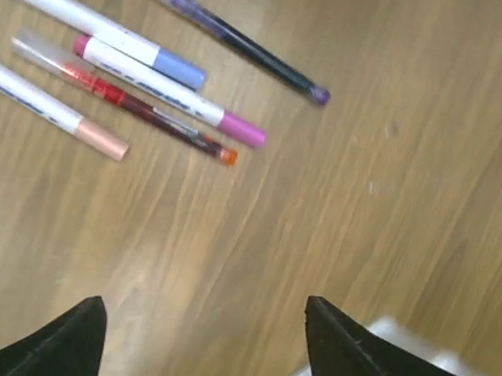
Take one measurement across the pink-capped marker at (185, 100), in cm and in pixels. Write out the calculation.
Actual span ≈ 12.3 cm
Endpoints: (75, 41), (263, 142)
Span in the image = √((263 − 75)² + (142 − 41)²) = 213 px
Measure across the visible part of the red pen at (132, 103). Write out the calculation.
Actual span ≈ 14.2 cm
Endpoints: (14, 36), (234, 161)
Span in the image = √((234 − 14)² + (161 − 36)²) = 253 px
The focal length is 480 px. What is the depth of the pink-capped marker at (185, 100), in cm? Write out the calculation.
Depth = focal length × actual span ÷ span in the image = 480 × 12.3 ÷ 213 = 27.7 cm
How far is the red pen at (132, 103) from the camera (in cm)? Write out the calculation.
Depth = focal length × actual span ÷ span in the image = 480 × 14.2 ÷ 253 = 26.9 cm
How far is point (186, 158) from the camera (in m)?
0.295
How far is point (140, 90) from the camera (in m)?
0.282
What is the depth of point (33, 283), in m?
0.290
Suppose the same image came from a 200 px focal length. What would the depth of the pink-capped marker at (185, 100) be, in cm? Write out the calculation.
Depth = focal length × actual span ÷ span in the image = 200 × 12.3 ÷ 213 = 11.5 cm
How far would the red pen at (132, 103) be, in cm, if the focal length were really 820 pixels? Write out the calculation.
Depth = focal length × actual span ÷ span in the image = 820 × 14.2 ÷ 253 = 46.0 cm
